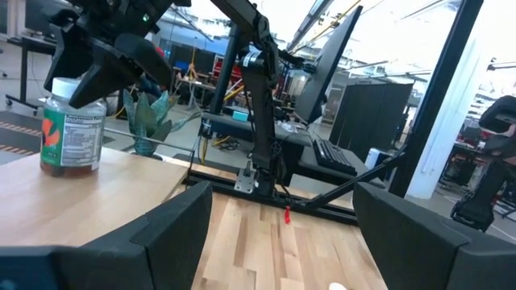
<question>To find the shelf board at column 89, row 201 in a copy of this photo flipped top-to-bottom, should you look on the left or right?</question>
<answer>left</answer>
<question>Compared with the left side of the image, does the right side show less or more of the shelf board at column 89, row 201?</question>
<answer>less</answer>
